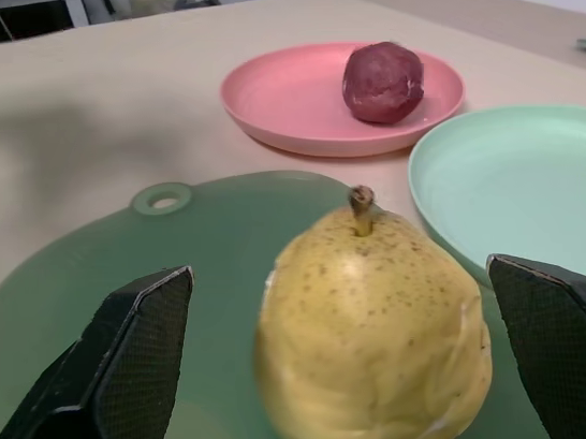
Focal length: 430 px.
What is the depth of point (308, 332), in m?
0.10
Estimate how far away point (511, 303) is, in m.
0.09
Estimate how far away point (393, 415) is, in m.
0.10
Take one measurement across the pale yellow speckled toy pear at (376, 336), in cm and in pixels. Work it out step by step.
Real span ≈ 6.4 cm
Opposite edges: (279, 433), (453, 260)
Span in pixels = √((453 − 279)² + (433 − 260)²) = 245 px
